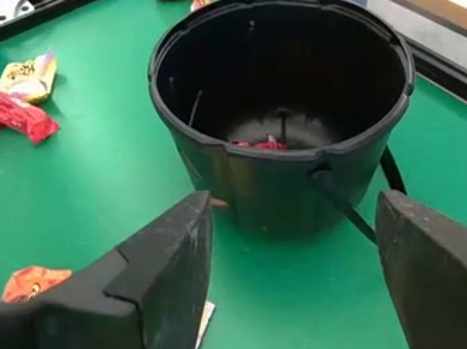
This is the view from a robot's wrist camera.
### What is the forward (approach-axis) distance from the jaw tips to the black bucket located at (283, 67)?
It's 308 millimetres.

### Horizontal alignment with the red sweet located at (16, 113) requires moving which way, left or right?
That's left.

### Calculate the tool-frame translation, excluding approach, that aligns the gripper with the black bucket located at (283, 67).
The gripper should go 17 millimetres right and 30 millimetres down.

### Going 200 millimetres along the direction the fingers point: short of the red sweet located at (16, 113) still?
yes

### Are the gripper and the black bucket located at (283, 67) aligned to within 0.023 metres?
no

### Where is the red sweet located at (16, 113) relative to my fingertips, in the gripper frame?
Measured from the fingertips in the gripper frame, the red sweet located at (16, 113) lies 246 millimetres left, 83 millimetres down and 339 millimetres forward.

